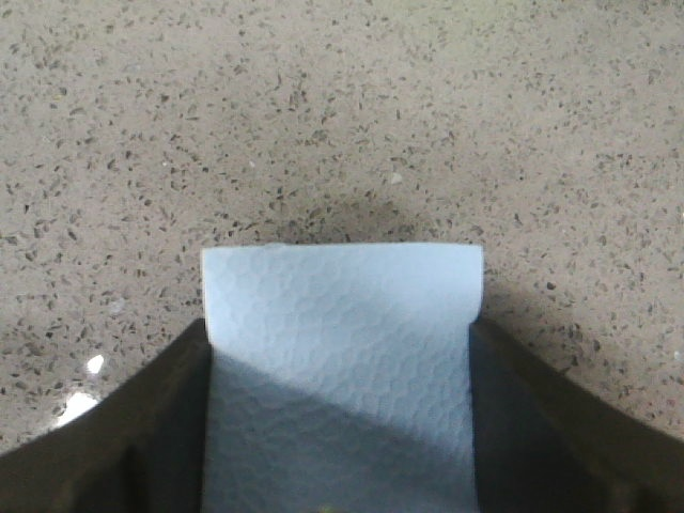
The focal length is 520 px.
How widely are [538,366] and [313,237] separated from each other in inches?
3.62

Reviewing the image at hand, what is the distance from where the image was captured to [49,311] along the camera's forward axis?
157 mm

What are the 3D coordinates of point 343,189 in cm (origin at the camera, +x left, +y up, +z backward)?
(0.0, 1.4, -17.4)

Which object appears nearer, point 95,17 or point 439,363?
point 439,363

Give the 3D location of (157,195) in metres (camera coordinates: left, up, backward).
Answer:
(0.059, 0.012, -0.167)

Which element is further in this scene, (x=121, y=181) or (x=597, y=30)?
(x=597, y=30)

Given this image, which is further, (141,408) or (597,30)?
(597,30)

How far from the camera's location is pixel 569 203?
18.4 cm

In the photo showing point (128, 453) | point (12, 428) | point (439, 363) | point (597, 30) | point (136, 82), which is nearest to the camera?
point (128, 453)

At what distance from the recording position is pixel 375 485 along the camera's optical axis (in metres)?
0.10

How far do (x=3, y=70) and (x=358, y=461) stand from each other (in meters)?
0.16

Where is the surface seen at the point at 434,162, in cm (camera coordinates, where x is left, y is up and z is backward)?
(-3.1, 2.4, -18.0)

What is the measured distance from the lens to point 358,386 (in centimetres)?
10.3

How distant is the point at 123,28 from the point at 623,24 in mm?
180

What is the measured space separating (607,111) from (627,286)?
63 mm

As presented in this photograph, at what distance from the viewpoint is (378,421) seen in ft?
0.34

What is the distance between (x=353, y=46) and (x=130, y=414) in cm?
14.4

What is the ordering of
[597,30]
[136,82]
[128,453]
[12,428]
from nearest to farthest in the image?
1. [128,453]
2. [12,428]
3. [136,82]
4. [597,30]

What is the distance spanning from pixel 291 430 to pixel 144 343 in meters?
0.08

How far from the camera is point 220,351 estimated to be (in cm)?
10.2

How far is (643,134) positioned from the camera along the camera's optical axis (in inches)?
7.56

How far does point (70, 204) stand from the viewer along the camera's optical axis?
0.534ft

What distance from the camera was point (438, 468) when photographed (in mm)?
102
